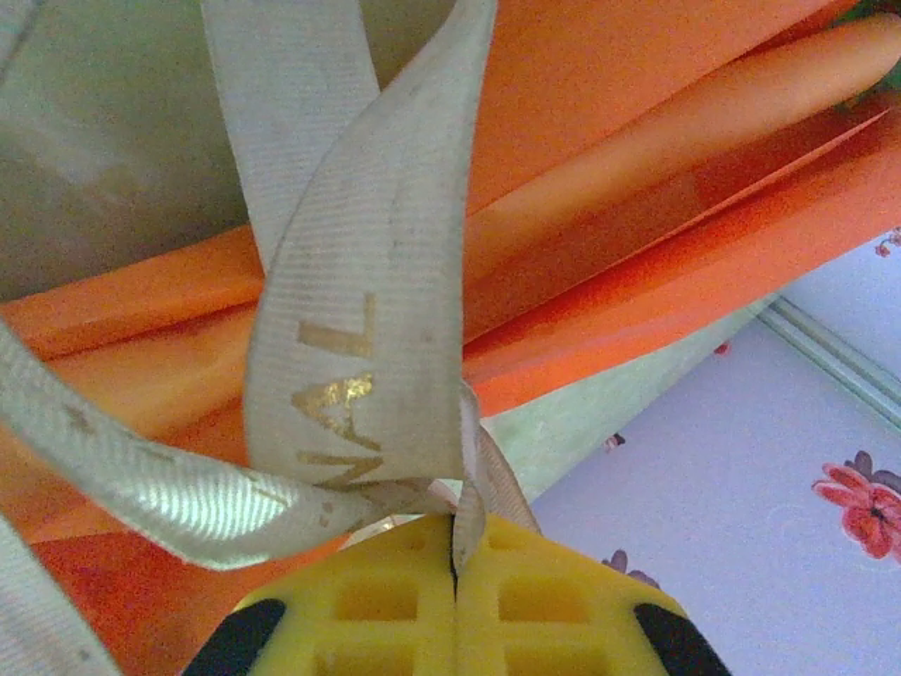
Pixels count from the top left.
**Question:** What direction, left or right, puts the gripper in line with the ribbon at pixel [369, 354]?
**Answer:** left

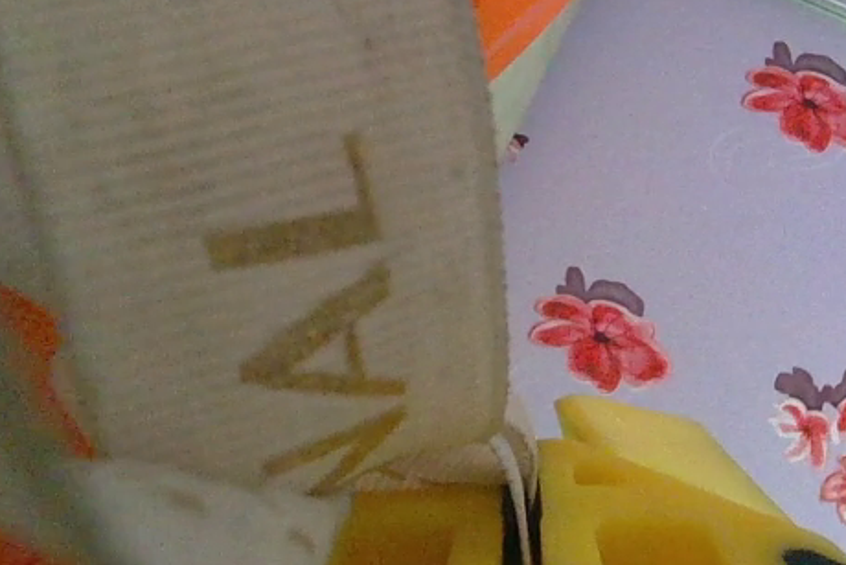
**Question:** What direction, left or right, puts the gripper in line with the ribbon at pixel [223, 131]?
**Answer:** left

